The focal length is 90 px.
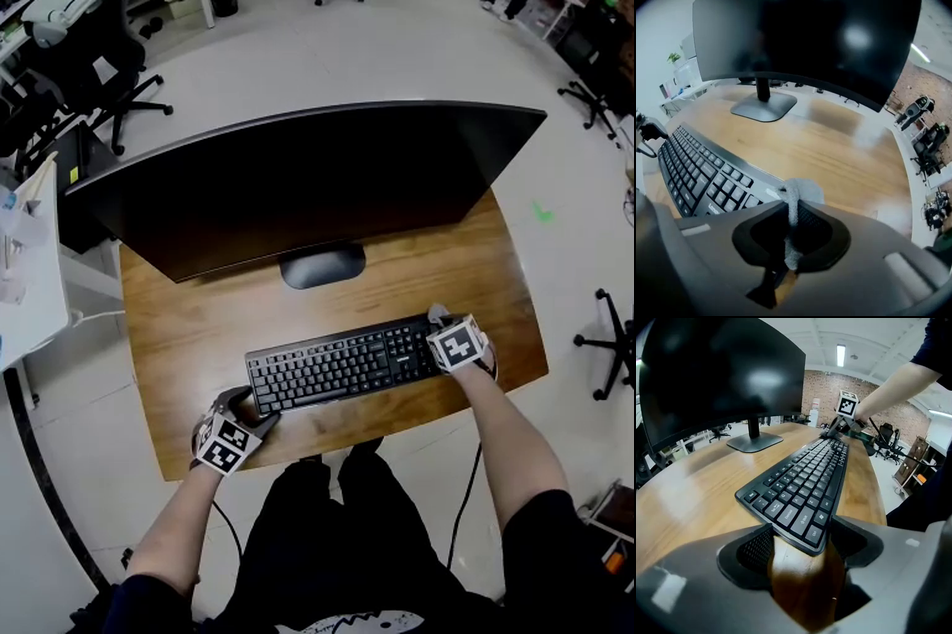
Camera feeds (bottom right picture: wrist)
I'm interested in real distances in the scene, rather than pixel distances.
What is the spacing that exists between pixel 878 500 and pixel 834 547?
5.96 inches

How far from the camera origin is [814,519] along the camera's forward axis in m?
0.110

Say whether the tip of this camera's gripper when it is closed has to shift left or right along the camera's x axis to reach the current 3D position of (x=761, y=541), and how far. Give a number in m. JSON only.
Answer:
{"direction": "left", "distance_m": 0.050}

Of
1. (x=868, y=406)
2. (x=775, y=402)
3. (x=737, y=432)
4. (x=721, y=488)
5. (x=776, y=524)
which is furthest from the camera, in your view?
(x=737, y=432)

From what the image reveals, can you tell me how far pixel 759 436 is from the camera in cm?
35.8

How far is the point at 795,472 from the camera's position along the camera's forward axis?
0.588 ft

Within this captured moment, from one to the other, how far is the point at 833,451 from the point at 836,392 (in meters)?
4.285

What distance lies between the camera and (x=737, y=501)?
0.417 feet

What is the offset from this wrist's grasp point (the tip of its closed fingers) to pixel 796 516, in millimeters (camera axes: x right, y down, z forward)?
(-13, 2, 4)

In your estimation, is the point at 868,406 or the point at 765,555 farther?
the point at 868,406

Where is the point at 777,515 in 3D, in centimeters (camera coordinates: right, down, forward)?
(-2.1, 5.0, 11.2)

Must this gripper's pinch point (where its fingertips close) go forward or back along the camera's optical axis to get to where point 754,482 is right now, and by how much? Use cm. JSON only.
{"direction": "forward", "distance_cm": 3.9}

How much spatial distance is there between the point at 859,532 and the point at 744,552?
99mm

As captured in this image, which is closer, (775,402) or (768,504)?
(768,504)

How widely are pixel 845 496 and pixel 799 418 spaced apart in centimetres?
324.3

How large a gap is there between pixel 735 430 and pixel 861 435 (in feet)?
12.986

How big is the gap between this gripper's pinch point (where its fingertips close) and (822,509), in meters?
0.028

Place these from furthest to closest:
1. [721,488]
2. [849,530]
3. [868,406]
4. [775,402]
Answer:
[775,402]
[868,406]
[721,488]
[849,530]

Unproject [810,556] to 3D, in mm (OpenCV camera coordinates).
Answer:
(19, 98, 91)

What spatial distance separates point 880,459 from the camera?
2.413 m

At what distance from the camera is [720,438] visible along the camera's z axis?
251.4 cm

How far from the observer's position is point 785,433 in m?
0.461

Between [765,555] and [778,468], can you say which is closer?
[765,555]

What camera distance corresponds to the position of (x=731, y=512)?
12.6cm

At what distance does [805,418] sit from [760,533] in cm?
351.9

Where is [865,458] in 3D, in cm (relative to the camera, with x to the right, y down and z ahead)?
(29.1, -7.2, 31.7)

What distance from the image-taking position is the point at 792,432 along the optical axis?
0.479 meters
